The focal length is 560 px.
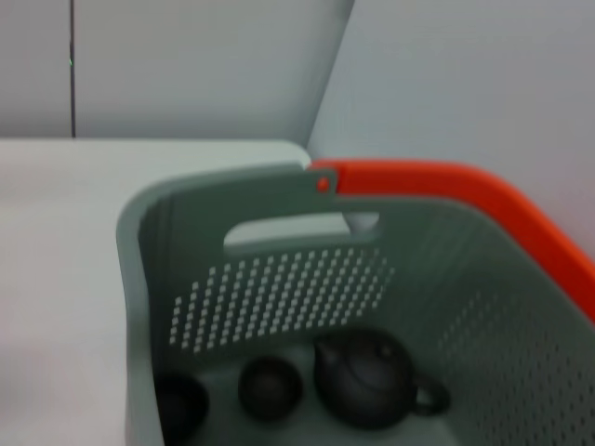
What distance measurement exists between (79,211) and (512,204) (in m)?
0.37

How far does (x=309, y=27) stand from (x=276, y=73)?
0.207ft

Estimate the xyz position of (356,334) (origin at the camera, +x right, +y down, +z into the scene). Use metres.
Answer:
(0.040, 0.081, 0.423)

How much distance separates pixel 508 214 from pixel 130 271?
0.24m

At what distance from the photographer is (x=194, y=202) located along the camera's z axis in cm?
29.6

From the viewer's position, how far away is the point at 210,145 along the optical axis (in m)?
0.64

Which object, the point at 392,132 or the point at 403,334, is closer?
the point at 403,334

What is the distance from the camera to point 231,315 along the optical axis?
39.1cm

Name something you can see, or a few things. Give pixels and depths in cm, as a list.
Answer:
- teapot (371, 379): 39.9 cm

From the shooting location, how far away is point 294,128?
699 millimetres

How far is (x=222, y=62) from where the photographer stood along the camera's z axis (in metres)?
0.60

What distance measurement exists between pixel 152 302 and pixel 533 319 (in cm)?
24.0

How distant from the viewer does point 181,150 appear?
24.19 inches

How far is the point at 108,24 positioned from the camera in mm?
531

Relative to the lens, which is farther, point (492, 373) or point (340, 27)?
point (340, 27)

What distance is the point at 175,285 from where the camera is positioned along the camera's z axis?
0.34 metres

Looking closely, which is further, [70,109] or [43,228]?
[70,109]

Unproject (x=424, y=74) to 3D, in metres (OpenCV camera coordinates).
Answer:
(0.107, -0.135, 0.502)
